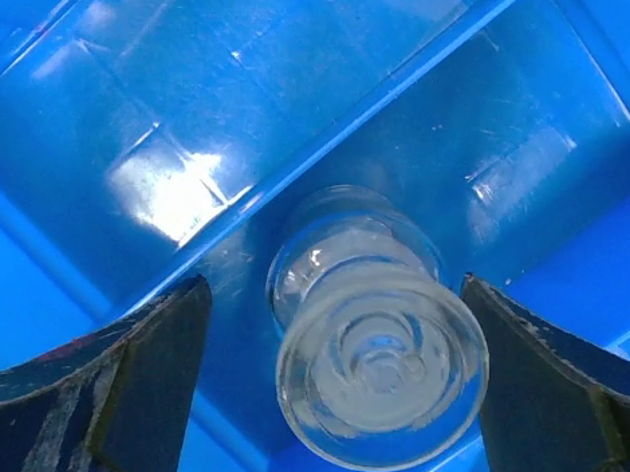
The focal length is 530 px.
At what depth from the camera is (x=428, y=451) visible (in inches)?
4.05

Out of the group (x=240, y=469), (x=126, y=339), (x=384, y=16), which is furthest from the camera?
(x=240, y=469)

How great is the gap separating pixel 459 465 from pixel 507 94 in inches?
5.57

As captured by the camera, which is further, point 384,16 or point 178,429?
point 384,16

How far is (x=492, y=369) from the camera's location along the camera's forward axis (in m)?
0.11

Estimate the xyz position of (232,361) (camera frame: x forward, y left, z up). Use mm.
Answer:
(195, 30, -45)

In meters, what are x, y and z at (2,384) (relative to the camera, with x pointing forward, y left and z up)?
(0.079, 0.045, -0.021)

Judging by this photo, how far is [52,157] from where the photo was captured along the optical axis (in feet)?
0.58

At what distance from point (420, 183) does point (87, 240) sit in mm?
115

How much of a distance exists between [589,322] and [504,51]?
0.09 metres

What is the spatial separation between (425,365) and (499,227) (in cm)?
9.3

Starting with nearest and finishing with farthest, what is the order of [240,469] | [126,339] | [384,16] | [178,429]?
[126,339], [178,429], [384,16], [240,469]

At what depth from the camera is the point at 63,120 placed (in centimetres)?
17.3

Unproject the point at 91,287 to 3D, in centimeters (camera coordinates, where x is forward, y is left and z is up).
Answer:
(18.6, 7.7, -1.8)

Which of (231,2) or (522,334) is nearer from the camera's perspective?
(522,334)

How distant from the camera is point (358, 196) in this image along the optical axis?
170 millimetres

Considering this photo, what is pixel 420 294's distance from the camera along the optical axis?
98 mm

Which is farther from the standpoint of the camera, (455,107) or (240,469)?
(240,469)

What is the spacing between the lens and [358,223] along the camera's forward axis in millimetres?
149

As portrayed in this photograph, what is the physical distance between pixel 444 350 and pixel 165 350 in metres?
0.06

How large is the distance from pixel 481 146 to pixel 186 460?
0.454 ft

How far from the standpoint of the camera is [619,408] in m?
0.06

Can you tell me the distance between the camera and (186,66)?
0.17 meters
